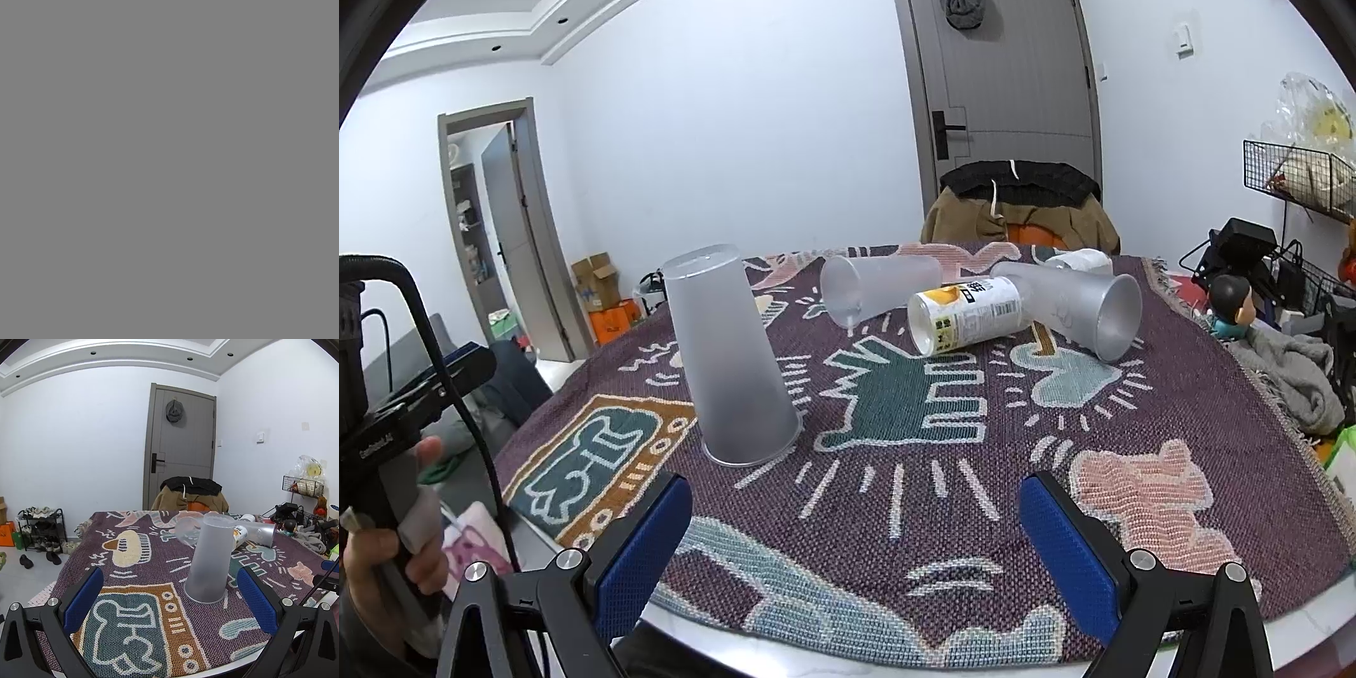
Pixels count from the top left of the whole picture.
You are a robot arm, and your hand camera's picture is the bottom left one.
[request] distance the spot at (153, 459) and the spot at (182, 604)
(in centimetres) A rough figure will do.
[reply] About 176 cm
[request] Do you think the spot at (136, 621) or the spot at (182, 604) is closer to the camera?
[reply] The spot at (136, 621)
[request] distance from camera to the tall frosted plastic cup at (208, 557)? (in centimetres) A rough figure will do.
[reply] About 24 cm
